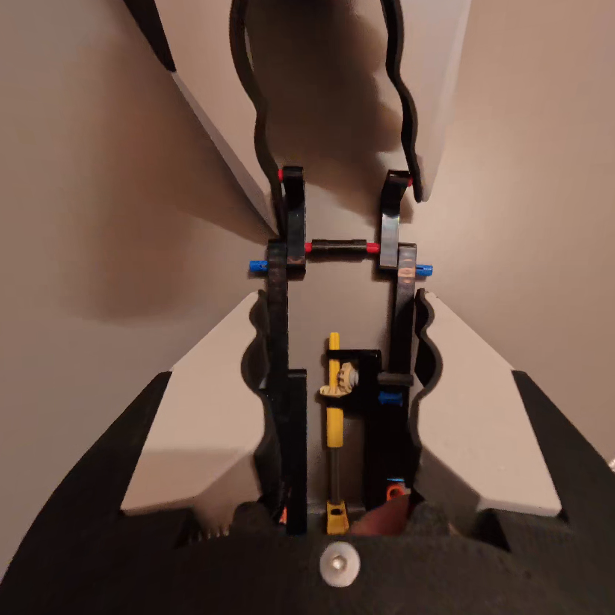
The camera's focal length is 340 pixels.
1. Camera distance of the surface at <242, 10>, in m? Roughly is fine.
0.11 m
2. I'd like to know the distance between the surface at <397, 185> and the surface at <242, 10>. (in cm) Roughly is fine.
8 cm
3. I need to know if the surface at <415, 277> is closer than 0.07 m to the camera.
no
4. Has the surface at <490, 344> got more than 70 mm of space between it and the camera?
yes
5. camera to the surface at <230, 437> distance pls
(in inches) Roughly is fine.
3 in
